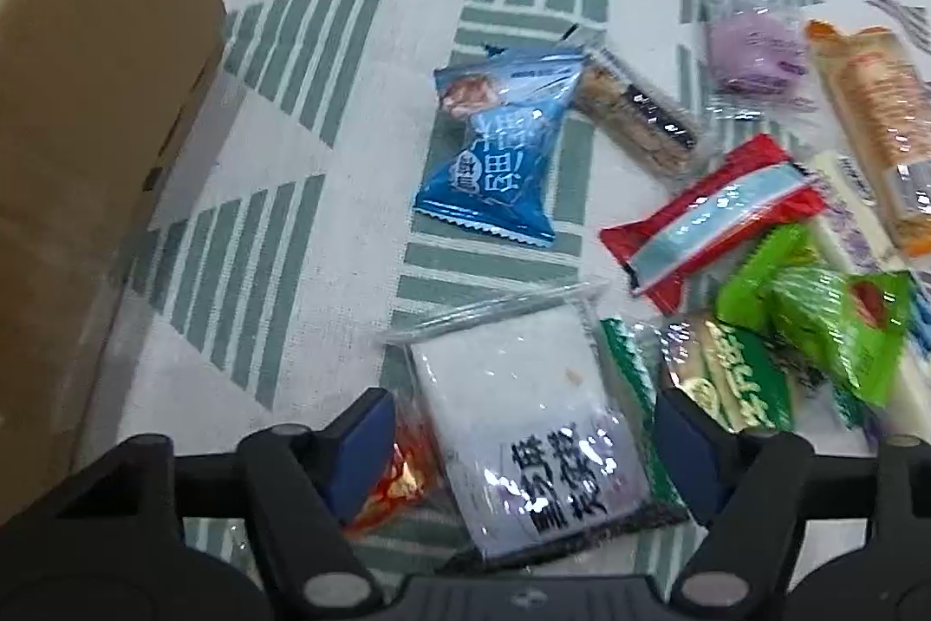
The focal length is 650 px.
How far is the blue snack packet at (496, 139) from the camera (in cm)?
20.1
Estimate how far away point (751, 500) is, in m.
0.073
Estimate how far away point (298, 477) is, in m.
0.082
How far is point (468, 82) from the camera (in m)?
0.189
